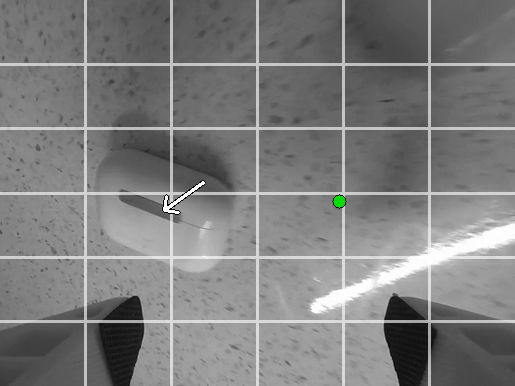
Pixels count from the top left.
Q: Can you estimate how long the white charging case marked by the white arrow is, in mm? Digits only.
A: 58
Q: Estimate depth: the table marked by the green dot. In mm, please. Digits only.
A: 121
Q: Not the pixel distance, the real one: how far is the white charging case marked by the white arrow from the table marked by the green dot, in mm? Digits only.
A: 67
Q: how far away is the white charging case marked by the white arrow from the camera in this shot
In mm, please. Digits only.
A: 120
